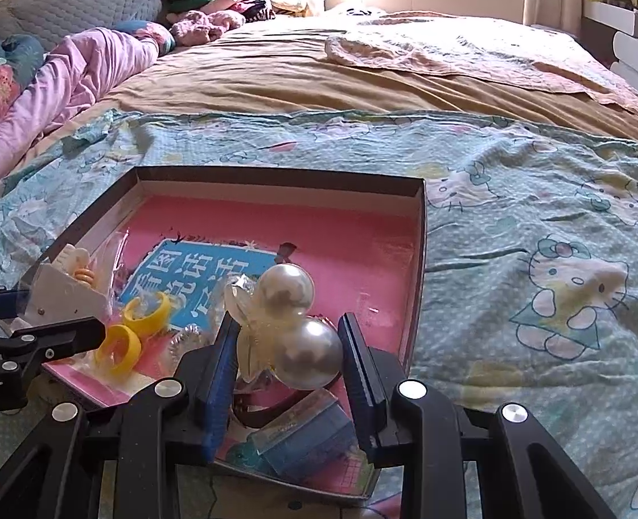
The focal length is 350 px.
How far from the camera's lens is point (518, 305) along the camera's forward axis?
0.205 m

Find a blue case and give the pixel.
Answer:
(304, 437)

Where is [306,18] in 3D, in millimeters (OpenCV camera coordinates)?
(-37, -1136, 1374)

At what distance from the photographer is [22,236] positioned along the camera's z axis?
1.123 ft

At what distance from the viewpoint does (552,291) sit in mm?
204

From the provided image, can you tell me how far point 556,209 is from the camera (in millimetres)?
268

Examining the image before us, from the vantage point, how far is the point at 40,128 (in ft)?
2.067

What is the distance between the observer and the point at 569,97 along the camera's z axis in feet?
1.536

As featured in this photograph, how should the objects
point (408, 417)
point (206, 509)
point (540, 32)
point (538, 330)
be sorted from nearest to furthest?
point (408, 417) < point (206, 509) < point (538, 330) < point (540, 32)

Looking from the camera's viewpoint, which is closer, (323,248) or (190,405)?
(190,405)

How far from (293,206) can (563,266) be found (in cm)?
23.4

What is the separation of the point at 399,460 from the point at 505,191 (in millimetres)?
295

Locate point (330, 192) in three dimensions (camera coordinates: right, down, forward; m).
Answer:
(0.010, -0.056, 0.294)

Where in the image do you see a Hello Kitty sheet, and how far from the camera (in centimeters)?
[577,294], 19.6 centimeters

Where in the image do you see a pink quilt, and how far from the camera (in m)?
(65, 89), 0.687 m

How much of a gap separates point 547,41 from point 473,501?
1359mm

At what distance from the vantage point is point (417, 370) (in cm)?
19.2

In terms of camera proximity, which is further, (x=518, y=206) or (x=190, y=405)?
(x=518, y=206)

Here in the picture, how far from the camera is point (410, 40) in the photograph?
2.662 ft

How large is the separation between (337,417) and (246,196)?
9.11 inches
